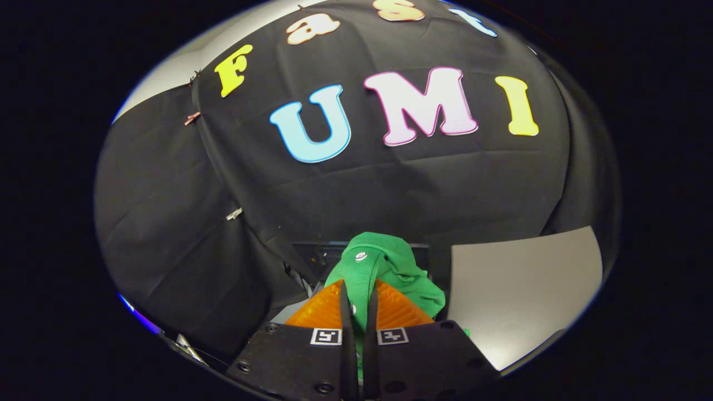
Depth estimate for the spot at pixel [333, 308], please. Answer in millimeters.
89 mm.

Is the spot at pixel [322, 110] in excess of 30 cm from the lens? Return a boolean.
True

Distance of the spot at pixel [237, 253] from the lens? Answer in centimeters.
89.6 cm.

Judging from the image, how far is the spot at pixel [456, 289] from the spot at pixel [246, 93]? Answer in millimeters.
1021 mm.

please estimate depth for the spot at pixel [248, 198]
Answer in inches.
34.5 in.

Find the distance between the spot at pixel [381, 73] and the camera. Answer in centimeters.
44.3 cm.

